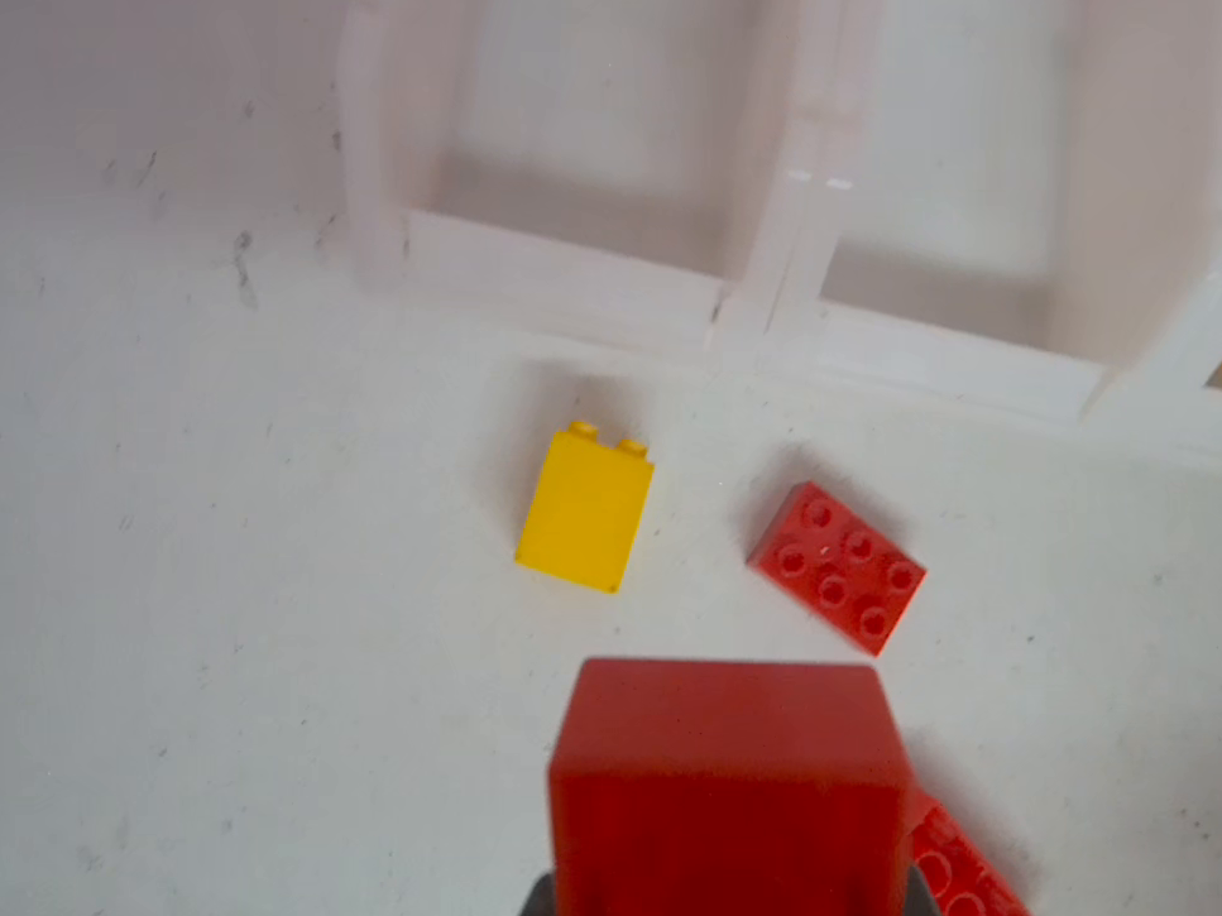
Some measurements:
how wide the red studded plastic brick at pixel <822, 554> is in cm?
3.1 centimeters
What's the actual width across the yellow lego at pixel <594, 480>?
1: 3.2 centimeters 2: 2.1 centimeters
1
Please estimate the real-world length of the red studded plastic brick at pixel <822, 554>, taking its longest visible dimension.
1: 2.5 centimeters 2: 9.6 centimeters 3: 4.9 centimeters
3
